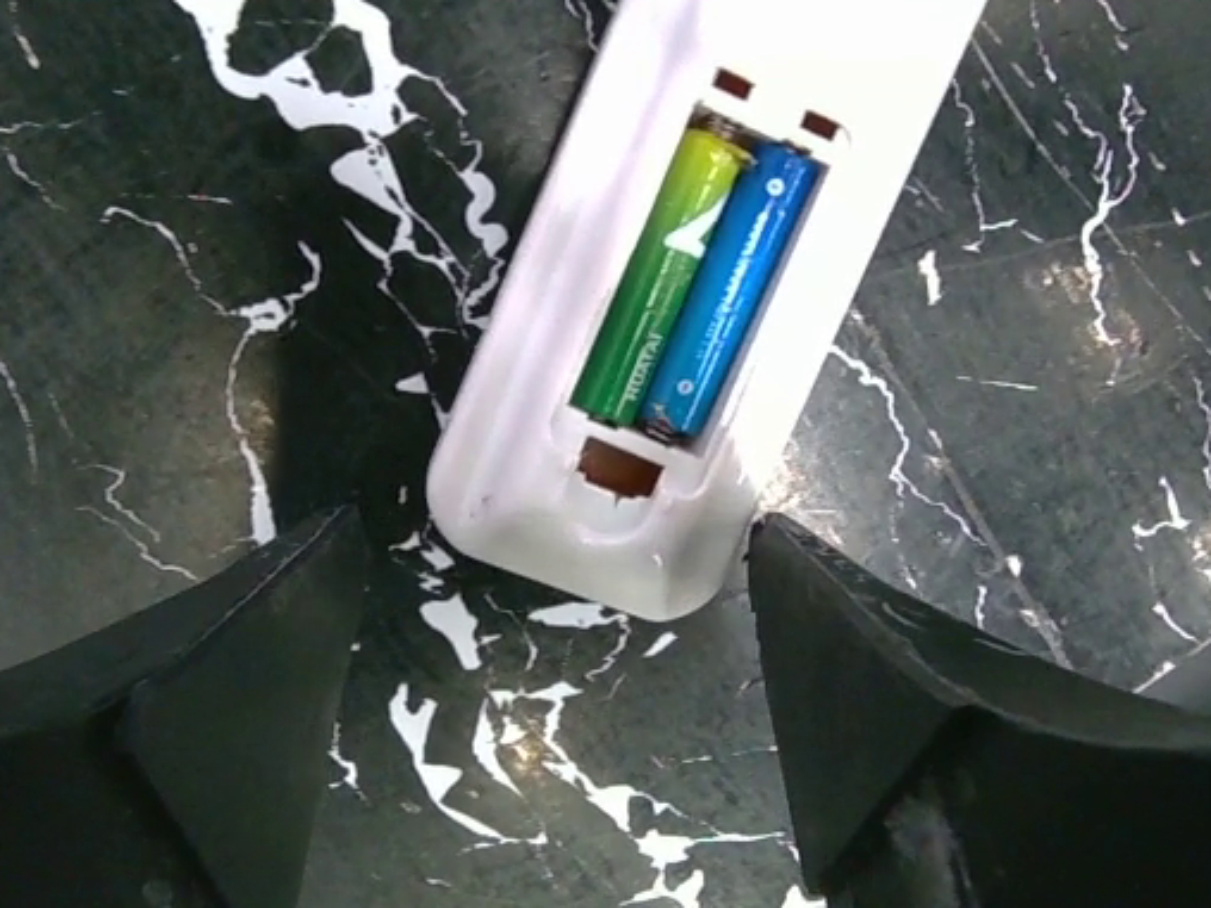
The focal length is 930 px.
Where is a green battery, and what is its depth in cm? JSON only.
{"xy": [706, 165], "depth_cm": 13.0}
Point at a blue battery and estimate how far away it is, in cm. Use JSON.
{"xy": [768, 198], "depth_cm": 13.1}
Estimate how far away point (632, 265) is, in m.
0.134
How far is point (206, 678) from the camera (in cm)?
8.7
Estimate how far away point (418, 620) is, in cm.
15.7
